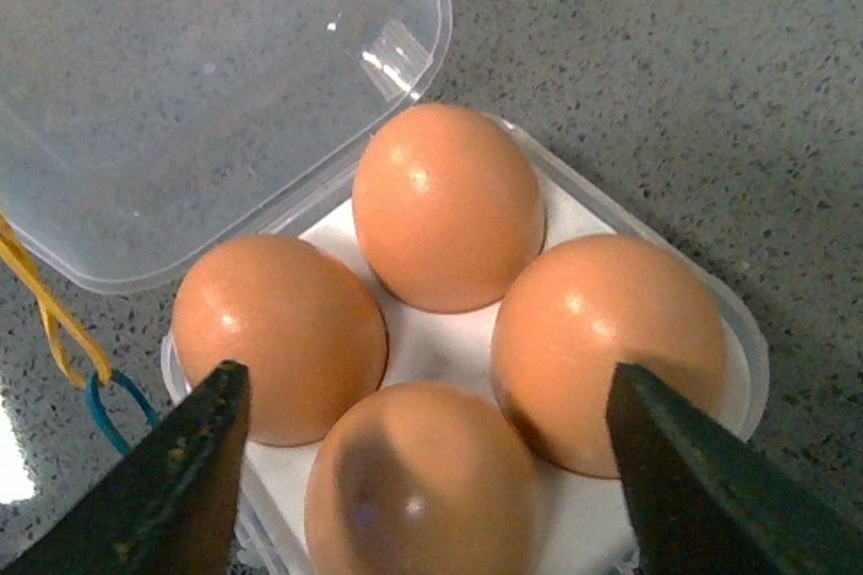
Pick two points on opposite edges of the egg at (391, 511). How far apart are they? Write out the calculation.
Real size ≈ 4.1 cm
Edge pixels: (305, 511), (545, 511)
Size in pixels = 545 - 305 = 240 px
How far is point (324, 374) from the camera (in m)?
0.137
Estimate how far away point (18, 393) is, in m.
0.212
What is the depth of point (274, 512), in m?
0.140
